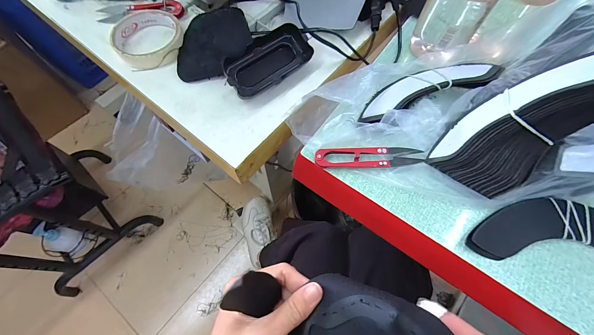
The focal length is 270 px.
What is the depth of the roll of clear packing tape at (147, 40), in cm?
35.2
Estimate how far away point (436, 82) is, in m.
0.307
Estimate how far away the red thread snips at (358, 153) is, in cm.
29.5
